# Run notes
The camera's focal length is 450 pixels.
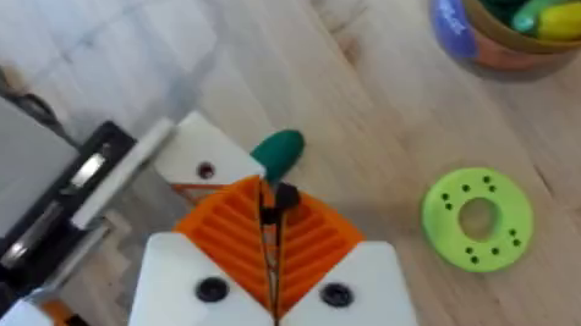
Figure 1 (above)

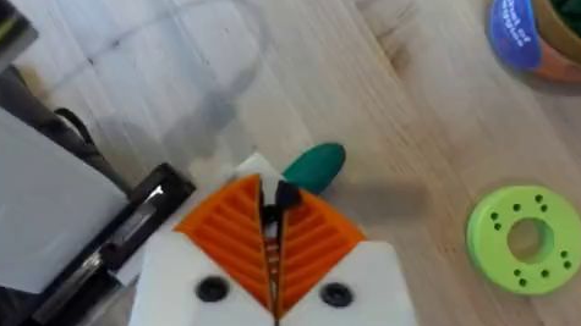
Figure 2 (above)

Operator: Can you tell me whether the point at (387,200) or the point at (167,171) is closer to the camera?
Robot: point at (167,171)
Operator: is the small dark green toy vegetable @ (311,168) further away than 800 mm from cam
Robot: no
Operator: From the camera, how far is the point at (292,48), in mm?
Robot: 394
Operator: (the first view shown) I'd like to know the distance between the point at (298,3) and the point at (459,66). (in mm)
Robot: 159
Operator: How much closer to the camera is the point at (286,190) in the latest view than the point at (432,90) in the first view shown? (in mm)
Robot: 231
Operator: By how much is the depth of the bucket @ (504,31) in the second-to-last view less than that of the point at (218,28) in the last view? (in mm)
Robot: 73
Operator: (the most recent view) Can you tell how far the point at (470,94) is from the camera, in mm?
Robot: 394
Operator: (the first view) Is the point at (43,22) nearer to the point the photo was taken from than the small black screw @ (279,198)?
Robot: no
